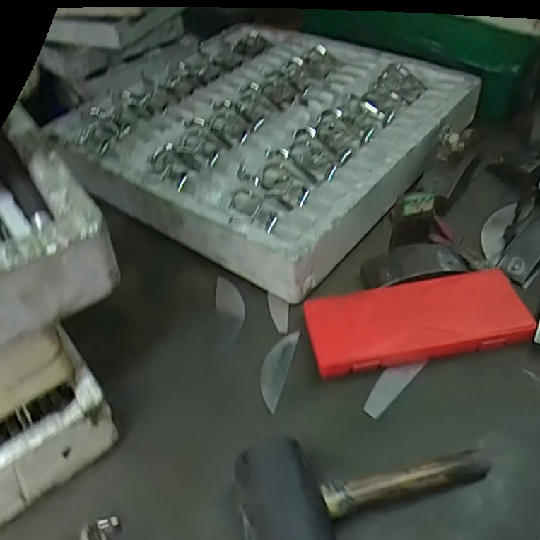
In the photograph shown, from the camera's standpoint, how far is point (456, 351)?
1.906 feet

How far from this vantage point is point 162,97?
0.926 metres

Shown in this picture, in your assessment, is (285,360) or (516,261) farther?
(516,261)

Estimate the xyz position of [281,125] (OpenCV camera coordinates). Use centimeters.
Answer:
(1.9, -23.8, 84.0)

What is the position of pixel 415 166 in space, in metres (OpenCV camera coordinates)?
(0.222, -0.157, 0.774)

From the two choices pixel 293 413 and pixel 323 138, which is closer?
pixel 293 413

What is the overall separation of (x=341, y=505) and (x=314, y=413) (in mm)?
110

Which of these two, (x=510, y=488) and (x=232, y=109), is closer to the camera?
(x=510, y=488)

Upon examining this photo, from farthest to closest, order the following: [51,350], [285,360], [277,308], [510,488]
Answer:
[277,308]
[285,360]
[510,488]
[51,350]

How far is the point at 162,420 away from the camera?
54.2 centimetres

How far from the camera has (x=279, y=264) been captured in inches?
24.30

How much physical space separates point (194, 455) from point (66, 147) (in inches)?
20.51

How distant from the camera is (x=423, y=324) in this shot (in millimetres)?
593

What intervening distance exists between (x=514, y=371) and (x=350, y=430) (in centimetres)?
20.1

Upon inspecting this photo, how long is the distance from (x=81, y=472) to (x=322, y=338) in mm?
288

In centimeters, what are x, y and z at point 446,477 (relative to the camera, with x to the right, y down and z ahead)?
(16.6, 19.5, 48.0)

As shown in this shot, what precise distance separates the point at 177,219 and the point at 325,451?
0.367 meters

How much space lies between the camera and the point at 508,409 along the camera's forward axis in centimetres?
54.7

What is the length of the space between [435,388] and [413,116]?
44.7 cm

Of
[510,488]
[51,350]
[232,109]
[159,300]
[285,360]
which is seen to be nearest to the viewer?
[51,350]

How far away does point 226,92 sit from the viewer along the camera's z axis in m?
0.883

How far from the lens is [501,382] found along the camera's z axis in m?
0.565

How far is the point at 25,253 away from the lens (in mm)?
344
